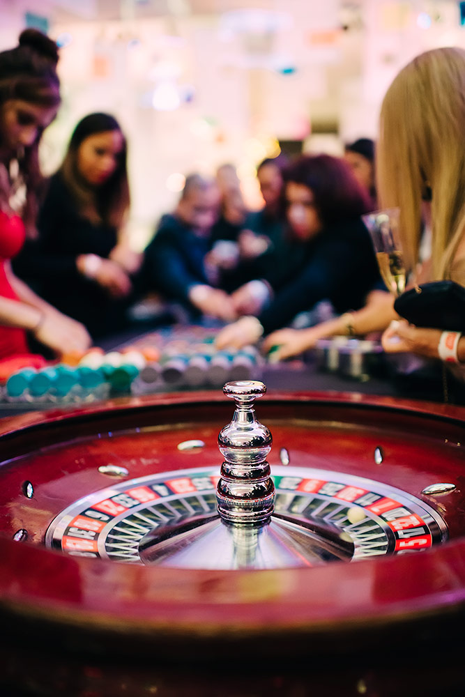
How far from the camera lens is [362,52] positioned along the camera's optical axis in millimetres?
9336

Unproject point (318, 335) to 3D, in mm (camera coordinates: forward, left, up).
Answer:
(2320, -303, 45)

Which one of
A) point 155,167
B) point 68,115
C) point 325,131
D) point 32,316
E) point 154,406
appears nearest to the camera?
point 154,406

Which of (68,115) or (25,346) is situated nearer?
(25,346)

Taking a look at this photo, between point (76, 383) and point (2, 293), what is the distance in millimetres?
692

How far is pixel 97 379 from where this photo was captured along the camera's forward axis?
1.80 m

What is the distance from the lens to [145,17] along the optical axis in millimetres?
7727

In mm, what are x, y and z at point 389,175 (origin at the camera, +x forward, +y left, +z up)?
(1545, -366, 404)

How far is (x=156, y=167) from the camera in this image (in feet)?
32.6

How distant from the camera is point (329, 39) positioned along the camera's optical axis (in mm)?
6414

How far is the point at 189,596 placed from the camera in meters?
0.43

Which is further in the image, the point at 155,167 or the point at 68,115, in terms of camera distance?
the point at 155,167

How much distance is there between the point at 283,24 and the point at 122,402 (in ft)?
21.8

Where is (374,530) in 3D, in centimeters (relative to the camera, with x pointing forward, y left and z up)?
(82, -18, -23)

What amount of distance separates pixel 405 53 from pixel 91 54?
8.64ft

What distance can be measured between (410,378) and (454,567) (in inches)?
48.6

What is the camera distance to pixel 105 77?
5703 millimetres

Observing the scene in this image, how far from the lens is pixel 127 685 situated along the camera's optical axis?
0.39m

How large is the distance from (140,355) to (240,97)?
7.83 m

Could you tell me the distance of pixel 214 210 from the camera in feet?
16.7

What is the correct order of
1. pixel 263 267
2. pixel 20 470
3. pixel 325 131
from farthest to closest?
pixel 325 131, pixel 263 267, pixel 20 470

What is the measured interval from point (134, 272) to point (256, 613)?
12.9 ft

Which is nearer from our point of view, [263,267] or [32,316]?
[32,316]
